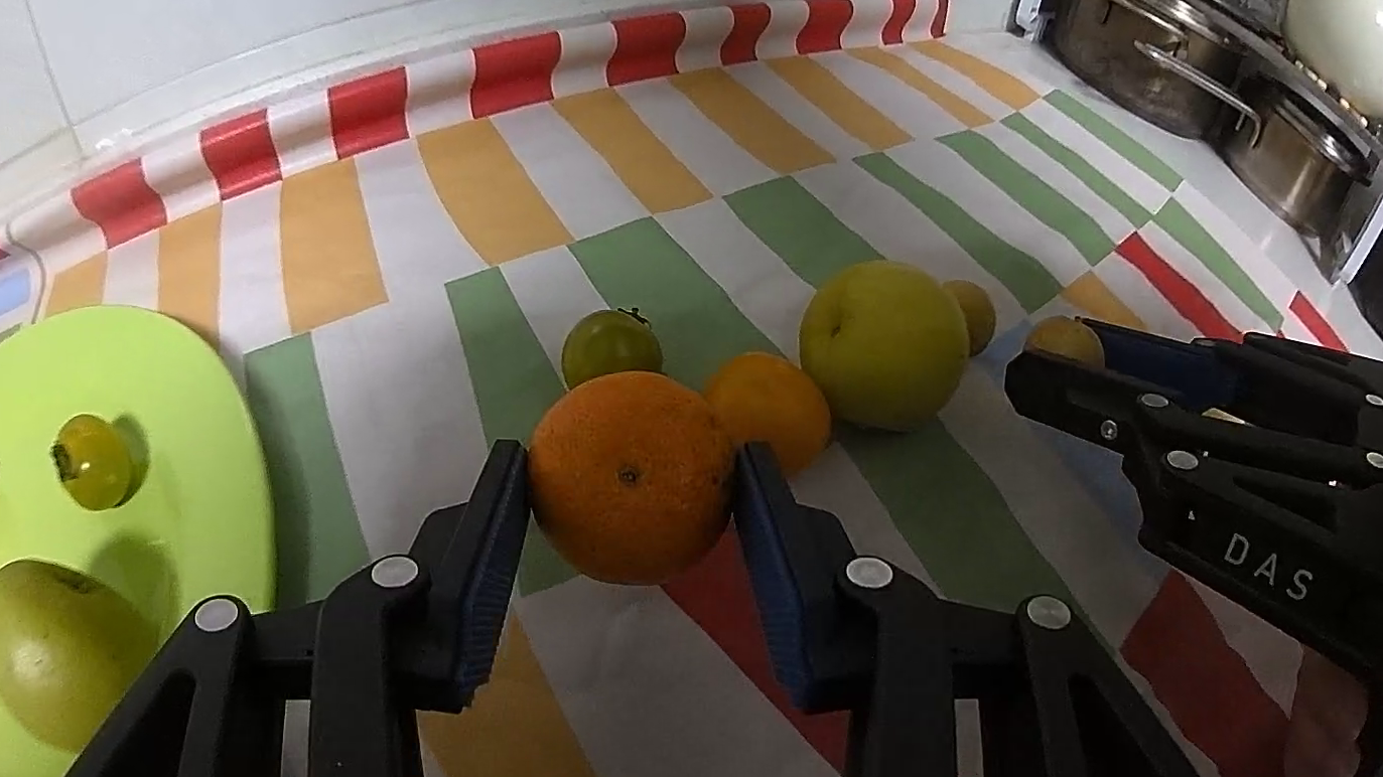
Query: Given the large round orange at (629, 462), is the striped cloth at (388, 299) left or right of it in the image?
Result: Left.
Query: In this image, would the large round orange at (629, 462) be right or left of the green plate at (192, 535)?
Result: Right.
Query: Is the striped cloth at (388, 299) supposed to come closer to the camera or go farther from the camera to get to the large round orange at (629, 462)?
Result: Closer.
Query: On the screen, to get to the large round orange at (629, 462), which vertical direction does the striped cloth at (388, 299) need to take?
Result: Down.
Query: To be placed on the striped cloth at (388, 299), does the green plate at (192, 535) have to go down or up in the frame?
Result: Up.
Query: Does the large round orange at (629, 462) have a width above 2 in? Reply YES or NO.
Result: NO.
